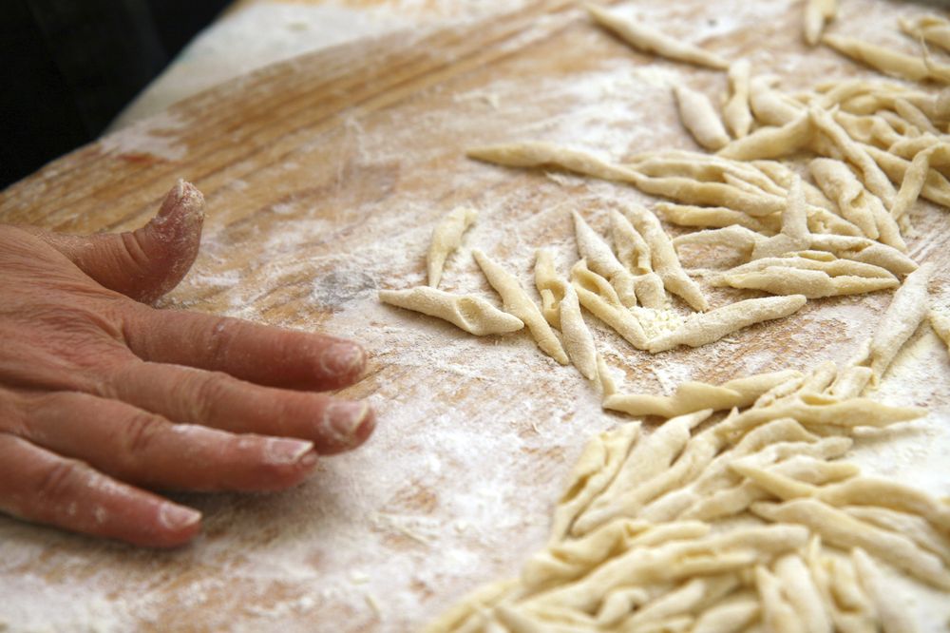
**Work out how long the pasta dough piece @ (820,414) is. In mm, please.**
The span of the pasta dough piece @ (820,414) along its longest direction is 58 millimetres.

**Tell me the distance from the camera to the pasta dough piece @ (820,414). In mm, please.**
The pasta dough piece @ (820,414) lies at roughly 361 millimetres from the camera.

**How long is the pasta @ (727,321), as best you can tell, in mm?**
At its longest, the pasta @ (727,321) measures roughly 50 millimetres.

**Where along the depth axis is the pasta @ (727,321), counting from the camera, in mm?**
The range from the camera to the pasta @ (727,321) is 402 millimetres.

